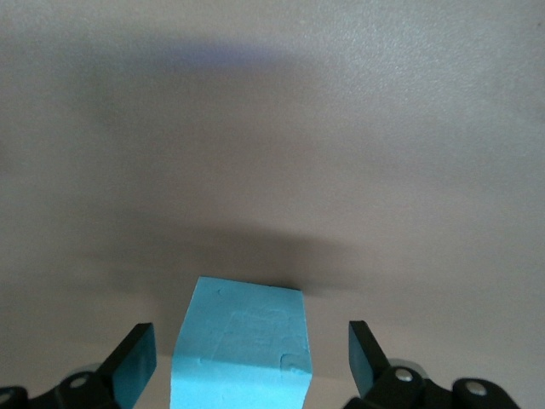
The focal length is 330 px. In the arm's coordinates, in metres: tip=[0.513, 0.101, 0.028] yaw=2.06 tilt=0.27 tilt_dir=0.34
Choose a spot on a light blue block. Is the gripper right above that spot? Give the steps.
Light blue block: pixel (241, 357)
Where the gripper would land: (252, 325)
Gap right in the picture ≈ -0.004 m
Gap up in the picture ≈ 0.002 m
Picture right, in the arm's axes = (cos(yaw), sin(yaw)) = (cos(2.06), sin(2.06)) = (-0.470, 0.883)
Picture up, in the arm's axes = (-sin(yaw), cos(yaw)) = (-0.883, -0.470)
Move = gap right · picture right + gap up · picture up = -0.004 · (-0.470, 0.883) + 0.002 · (-0.883, -0.470) = (0.000, -0.004) m
Target = tip + move = (0.513, 0.101) + (0.000, -0.004) = (0.513, 0.097) m
Distance to move = √(0.000² + (-0.004)²) = 0.004 m
Lined up (within 0.02 m)? 0.004 < 0.02, so yes
